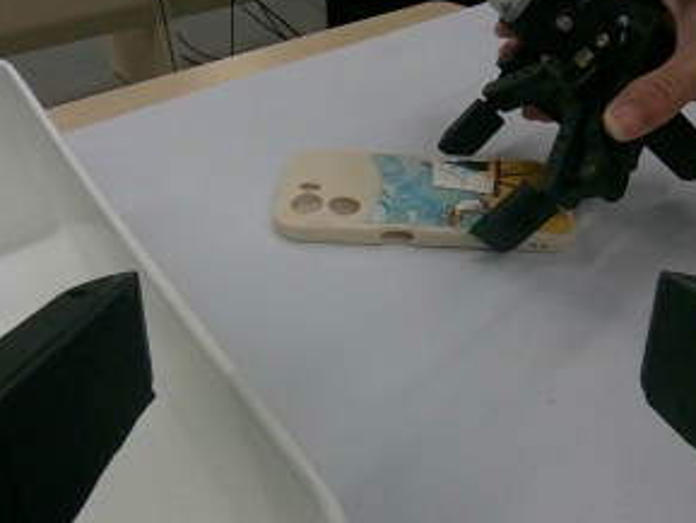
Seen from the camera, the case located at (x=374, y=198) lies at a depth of 11.9 inches.
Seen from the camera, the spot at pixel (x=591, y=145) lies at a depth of 9.3 inches.
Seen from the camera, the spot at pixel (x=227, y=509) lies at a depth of 7.1 inches.
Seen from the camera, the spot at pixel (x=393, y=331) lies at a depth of 9.6 inches.
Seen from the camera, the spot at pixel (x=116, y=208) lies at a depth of 12.3 inches.
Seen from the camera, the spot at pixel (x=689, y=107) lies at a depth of 16.6 inches.
